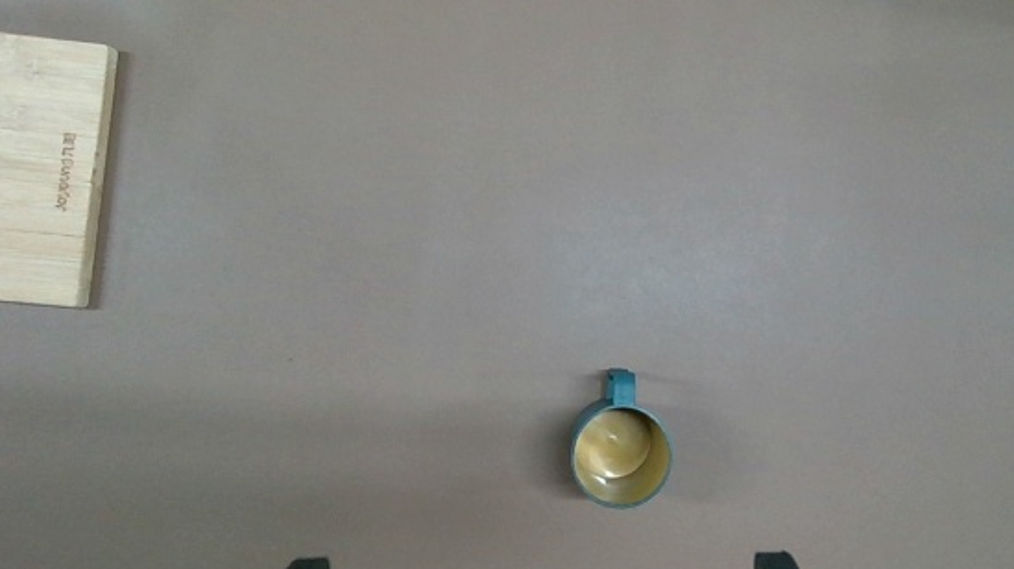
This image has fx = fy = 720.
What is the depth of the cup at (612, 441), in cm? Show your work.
Actual size ≈ 9.4 cm
Edges: (592, 405), (646, 501)
Size in pixels = √((646 − 592)² + (501 − 405)²) = 110 px
Depth = focal length × actual size ÷ size in pixels = 720 × 9.4 ÷ 110 = 61.5 cm
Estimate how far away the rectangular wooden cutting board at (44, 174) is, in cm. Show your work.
Actual size ≈ 23.4 cm
Edges: (30, 301), (59, 40)
Size in pixels = √((59 − 30)² + (301 − 40)²) = 263 px
Depth = focal length × actual size ÷ size in pixels = 720 × 23.4 ÷ 263 = 64.1 cm
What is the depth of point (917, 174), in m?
0.679
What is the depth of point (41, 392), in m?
0.640
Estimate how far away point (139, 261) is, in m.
0.648
